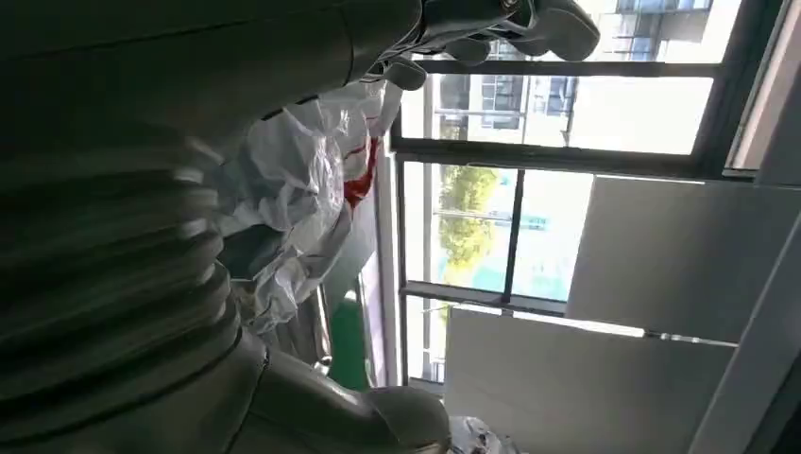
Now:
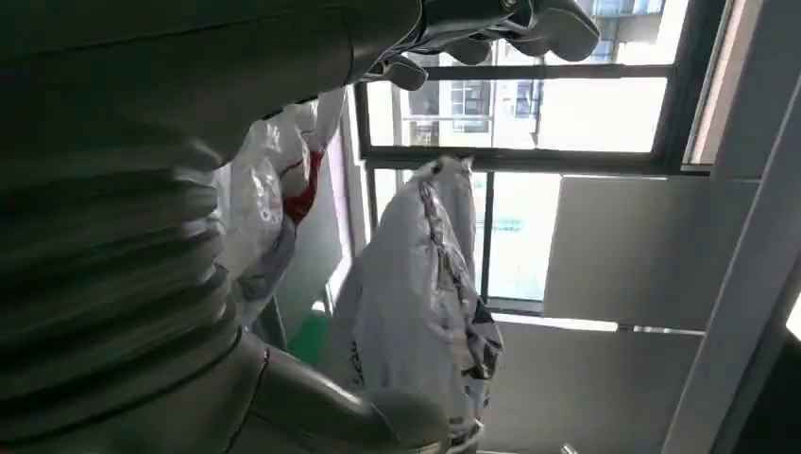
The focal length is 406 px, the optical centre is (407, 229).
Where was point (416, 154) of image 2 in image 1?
[444, 148]
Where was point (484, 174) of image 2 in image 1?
[514, 171]
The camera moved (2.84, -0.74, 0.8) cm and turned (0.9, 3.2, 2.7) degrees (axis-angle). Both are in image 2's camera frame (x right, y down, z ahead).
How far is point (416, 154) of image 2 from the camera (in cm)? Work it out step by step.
Match in image 1: (444, 148)
Lens distortion: small
Without the rotation = (444, 148) rotated by (-0.9, -3.2, -2.7) degrees = (417, 154)
Shift in x = 417 - 416 = 1 px, too small to triangulate
Estimated depth: about 333.3 cm
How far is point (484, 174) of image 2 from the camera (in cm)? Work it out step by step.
Match in image 1: (514, 171)
Lens distortion: small
Without the rotation = (514, 171) rotated by (-0.9, -3.2, -2.7) degrees = (487, 174)
Shift in x = 487 - 484 = 3 px, too small to triangulate
Estimated depth: about 315.6 cm
